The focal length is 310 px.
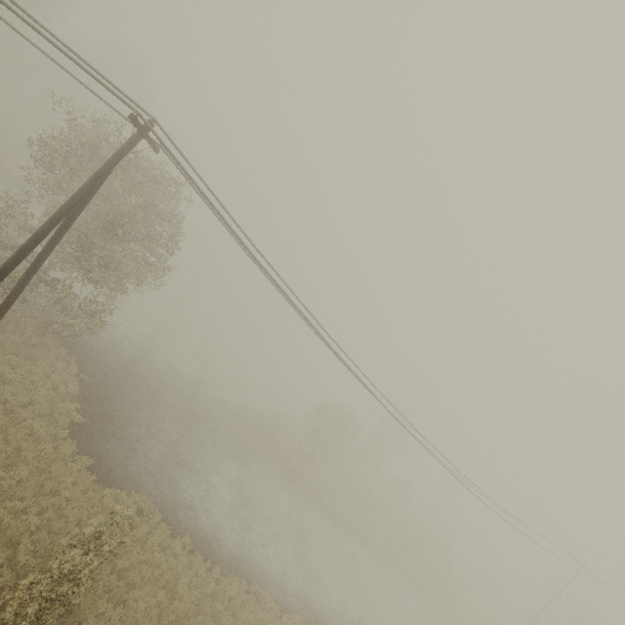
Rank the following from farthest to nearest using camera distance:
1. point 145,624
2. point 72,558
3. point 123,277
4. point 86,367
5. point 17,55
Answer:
point 17,55 → point 86,367 → point 123,277 → point 145,624 → point 72,558

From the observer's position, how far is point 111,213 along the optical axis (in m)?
15.6

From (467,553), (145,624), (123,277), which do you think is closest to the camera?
(145,624)

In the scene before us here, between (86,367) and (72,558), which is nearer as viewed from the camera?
(72,558)

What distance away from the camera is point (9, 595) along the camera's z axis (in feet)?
27.6

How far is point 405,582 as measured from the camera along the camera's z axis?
27766 mm

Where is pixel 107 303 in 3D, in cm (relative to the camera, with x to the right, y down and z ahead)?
(-1053, -48, 1608)

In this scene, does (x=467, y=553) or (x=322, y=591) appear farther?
(x=467, y=553)

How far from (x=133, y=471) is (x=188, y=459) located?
4009 millimetres

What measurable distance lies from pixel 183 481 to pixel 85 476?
18.9 feet

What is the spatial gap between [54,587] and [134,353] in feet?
56.1

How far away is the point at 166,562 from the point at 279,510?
10.4 meters

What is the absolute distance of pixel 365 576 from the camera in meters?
23.9

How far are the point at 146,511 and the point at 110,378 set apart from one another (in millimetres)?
8608

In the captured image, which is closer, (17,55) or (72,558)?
(72,558)

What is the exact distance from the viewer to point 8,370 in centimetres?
1357

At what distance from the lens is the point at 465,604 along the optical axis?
32.7m

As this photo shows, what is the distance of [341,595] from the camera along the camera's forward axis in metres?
20.1

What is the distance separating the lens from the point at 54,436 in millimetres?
13203
